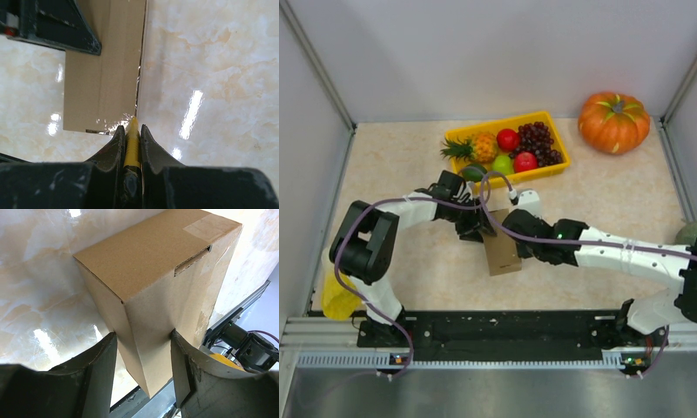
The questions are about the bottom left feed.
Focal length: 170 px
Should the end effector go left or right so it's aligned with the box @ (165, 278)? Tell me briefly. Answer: Confirmed: right.
